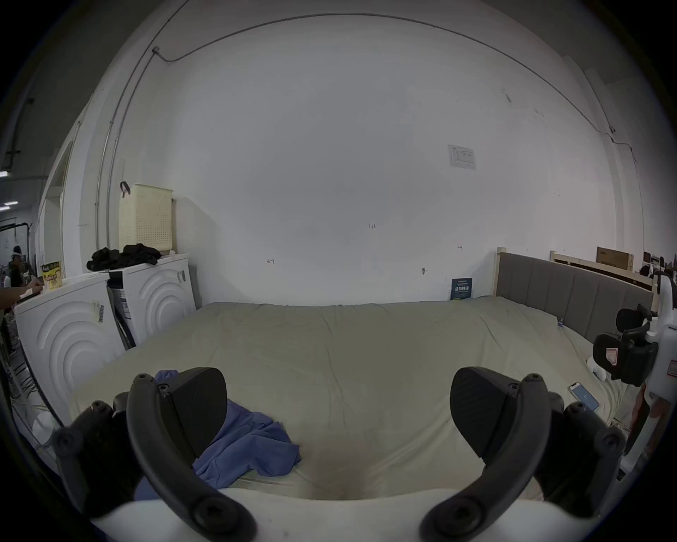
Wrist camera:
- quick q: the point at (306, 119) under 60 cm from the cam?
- no
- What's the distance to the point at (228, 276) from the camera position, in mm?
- 1252 mm
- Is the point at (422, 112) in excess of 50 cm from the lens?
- yes
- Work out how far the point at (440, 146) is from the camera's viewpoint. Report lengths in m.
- 1.060 m
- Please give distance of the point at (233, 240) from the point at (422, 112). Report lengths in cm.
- 156.5 cm
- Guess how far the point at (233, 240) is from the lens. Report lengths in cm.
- 120.8 cm
